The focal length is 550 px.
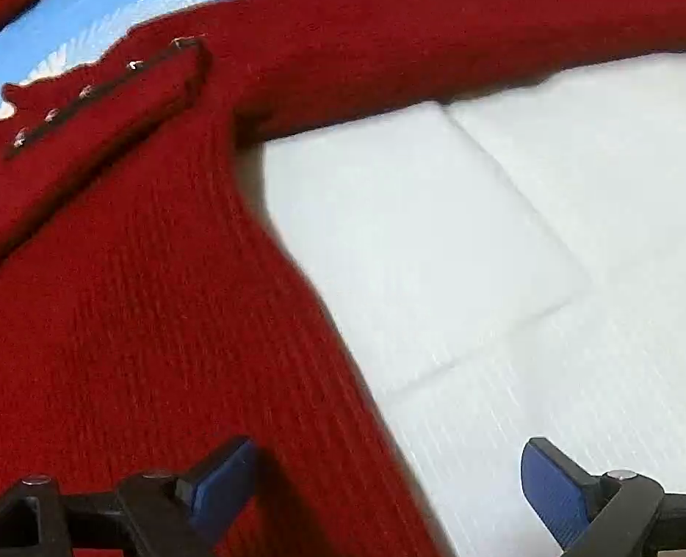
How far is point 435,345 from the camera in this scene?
0.604 ft

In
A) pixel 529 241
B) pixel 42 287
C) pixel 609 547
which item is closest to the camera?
pixel 609 547

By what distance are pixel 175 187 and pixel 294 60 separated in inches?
3.30

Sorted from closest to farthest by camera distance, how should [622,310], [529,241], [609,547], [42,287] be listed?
[609,547] → [622,310] → [529,241] → [42,287]

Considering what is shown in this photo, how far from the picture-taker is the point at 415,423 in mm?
170

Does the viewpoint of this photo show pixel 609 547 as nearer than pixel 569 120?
Yes

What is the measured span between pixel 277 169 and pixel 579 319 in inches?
5.88

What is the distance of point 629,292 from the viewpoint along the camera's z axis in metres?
0.171

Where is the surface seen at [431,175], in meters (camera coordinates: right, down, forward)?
(0.036, -0.043, 0.224)

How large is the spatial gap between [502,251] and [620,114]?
0.092m

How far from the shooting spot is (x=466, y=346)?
0.592ft

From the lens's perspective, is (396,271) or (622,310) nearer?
(622,310)

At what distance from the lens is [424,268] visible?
7.91 inches

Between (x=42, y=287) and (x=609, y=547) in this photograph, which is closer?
(x=609, y=547)

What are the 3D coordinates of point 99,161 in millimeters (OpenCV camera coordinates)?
(-127, -62, 263)

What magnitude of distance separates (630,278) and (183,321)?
162 mm

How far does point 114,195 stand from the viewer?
0.251m

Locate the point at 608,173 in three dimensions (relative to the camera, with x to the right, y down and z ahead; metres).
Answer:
(0.105, -0.044, 0.200)

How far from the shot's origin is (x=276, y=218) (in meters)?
0.235

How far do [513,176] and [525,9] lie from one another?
100 millimetres

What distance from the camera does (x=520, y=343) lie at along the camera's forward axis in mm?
175

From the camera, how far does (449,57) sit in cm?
23.7

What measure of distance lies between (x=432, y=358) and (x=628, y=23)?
19.3cm
